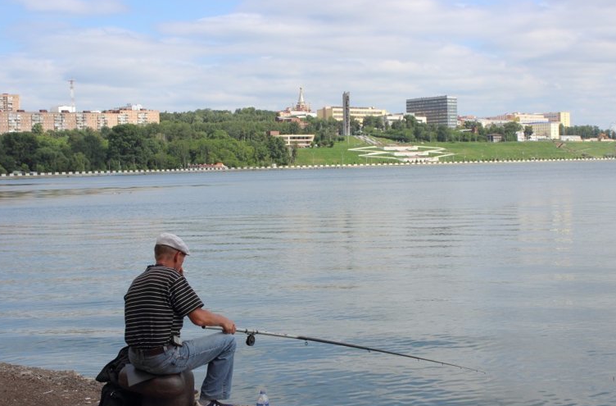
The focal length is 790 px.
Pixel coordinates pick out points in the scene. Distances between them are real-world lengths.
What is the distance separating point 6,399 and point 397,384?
450 centimetres

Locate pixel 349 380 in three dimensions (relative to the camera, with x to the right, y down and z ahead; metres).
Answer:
(0.52, 2.22, 9.92)

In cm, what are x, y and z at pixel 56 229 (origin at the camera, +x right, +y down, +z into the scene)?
(-1129, 118, 3558)

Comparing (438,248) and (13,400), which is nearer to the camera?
(13,400)

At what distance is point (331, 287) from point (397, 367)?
6403 millimetres

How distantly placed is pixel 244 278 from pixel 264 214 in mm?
23831

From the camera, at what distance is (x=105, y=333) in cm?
1274

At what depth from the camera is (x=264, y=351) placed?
11494 mm

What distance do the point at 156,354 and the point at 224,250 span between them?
1801 centimetres

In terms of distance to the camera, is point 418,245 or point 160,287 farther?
point 418,245

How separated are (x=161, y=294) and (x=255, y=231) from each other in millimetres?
24827

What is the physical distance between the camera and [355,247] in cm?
2484

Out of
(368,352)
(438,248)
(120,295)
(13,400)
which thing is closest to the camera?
(13,400)

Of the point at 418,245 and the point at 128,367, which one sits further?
the point at 418,245

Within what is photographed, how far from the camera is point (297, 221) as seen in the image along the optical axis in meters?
36.4

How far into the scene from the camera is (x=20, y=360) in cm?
1115

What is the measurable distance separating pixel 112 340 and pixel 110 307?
9.96 feet

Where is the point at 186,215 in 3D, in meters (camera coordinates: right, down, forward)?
(-6.62, 0.67, 43.21)

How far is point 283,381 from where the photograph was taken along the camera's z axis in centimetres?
986

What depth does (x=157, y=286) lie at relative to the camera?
22.0 feet

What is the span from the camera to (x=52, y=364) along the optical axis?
10.9 metres

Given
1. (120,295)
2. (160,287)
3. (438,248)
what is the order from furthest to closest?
(438,248), (120,295), (160,287)

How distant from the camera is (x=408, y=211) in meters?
41.6
